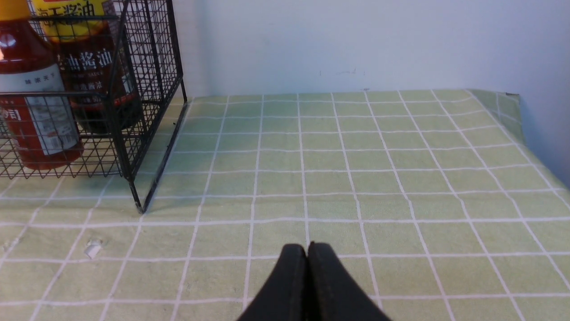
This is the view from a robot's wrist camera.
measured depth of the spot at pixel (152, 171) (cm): 43
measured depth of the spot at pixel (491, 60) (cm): 57
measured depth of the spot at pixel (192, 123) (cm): 52
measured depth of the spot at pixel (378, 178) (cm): 42
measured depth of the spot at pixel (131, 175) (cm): 36
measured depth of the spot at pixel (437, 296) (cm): 30
